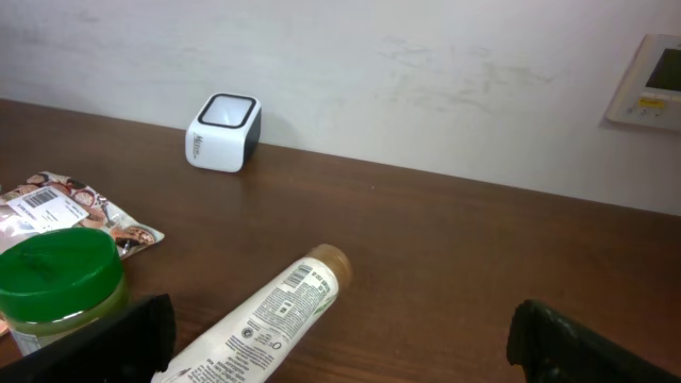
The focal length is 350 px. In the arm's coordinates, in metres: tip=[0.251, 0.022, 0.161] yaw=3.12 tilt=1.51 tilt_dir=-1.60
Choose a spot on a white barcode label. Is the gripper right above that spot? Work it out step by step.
White barcode label: at (46, 207)
Going straight down, the gripper lands: below the picture
Offset right in the picture ≈ -0.272 m
Offset up in the picture ≈ 0.213 m
Picture right, in the arm's axes = (cos(yaw), sin(yaw)) = (cos(3.12), sin(3.12)) = (-1.000, 0.022)
Picture up, in the arm's axes = (-sin(yaw), cos(yaw)) = (-0.022, -1.000)
Move = offset right × picture right + offset up × picture up = -0.272 × (-1.000, 0.022) + 0.213 × (-0.022, -1.000) = (0.267, -0.219) m
Target = tip + move = (0.251, 0.022) + (0.267, -0.219) = (0.518, -0.197) m
Length of the move = √(0.267² + (-0.219)²) = 0.345 m
Lined up (within 0.02 m)? 0.345 ≥ 0.02, so no
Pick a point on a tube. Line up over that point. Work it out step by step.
Tube: at (237, 352)
Going straight down, the gripper lands: below the picture
Offset right in the picture ≈ -0.054 m
Offset up in the picture ≈ 0.084 m
Picture right, in the arm's axes = (cos(yaw), sin(yaw)) = (cos(3.12), sin(3.12)) = (-1.000, 0.022)
Picture up, in the arm's axes = (-sin(yaw), cos(yaw)) = (-0.022, -1.000)
Move = offset right × picture right + offset up × picture up = -0.054 × (-1.000, 0.022) + 0.084 × (-0.022, -1.000) = (0.052, -0.085) m
Target = tip + move = (0.251, 0.022) + (0.052, -0.085) = (0.303, -0.063) m
Length of the move = √(0.052² + (-0.085)²) = 0.100 m
Already lined up (within 0.02 m)? 0.100 ≥ 0.02, so no
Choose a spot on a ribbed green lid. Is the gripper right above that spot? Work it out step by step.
Ribbed green lid: at (62, 267)
Going straight down, the gripper lands: below the picture
Offset right in the picture ≈ -0.167 m
Offset up in the picture ≈ 0.098 m
Picture right, in the arm's axes = (cos(yaw), sin(yaw)) = (cos(3.12), sin(3.12)) = (-1.000, 0.022)
Picture up, in the arm's axes = (-sin(yaw), cos(yaw)) = (-0.022, -1.000)
Move = offset right × picture right + offset up × picture up = -0.167 × (-1.000, 0.022) + 0.098 × (-0.022, -1.000) = (0.165, -0.102) m
Target = tip + move = (0.251, 0.022) + (0.165, -0.102) = (0.416, -0.080) m
Length of the move = √(0.165² + (-0.102)²) = 0.194 m
Lined up (within 0.02 m)? 0.194 ≥ 0.02, so no
